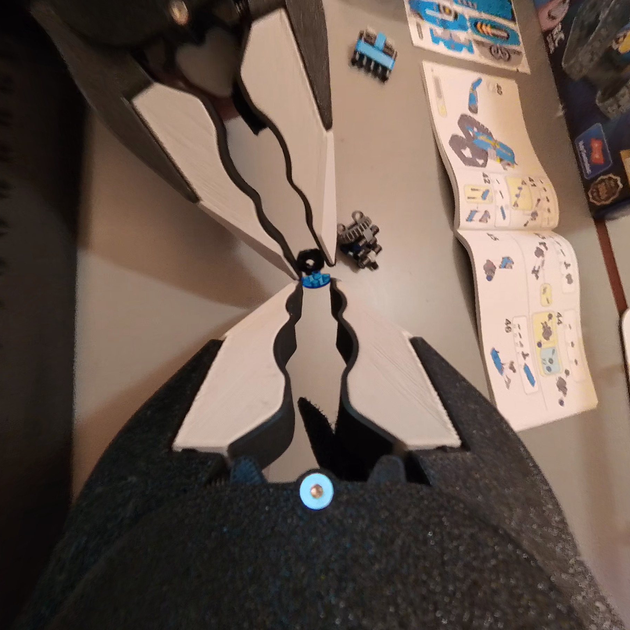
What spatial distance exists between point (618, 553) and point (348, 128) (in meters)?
0.453

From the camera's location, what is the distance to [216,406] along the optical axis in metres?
0.073

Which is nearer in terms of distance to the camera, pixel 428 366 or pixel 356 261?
pixel 428 366

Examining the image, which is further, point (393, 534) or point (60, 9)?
point (60, 9)

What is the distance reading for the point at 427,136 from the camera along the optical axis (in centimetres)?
27.2

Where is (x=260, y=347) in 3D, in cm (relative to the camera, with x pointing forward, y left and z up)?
(9.1, 1.7, -1.0)

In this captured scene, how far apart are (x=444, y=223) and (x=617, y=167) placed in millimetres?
218

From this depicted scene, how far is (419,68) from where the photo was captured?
28.3 centimetres

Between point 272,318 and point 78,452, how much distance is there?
0.491ft

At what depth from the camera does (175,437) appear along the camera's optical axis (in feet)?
0.215

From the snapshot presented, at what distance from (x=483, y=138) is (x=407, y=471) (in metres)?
0.349

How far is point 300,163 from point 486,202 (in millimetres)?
222

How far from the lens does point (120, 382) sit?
171 millimetres

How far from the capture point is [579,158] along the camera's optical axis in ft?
1.069

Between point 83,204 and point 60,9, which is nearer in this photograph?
point 60,9

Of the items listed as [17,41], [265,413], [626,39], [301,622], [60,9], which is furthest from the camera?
[626,39]

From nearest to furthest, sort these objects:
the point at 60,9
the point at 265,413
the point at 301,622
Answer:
the point at 301,622 → the point at 265,413 → the point at 60,9

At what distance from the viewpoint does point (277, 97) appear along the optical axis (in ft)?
0.365

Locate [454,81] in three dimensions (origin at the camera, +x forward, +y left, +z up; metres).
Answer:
(0.291, -0.148, 0.247)

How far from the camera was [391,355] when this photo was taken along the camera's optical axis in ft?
0.285

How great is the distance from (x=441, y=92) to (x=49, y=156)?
0.336 m

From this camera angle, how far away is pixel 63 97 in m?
0.176

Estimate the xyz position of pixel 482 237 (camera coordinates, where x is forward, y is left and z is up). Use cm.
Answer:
(25.8, -15.6, 7.2)
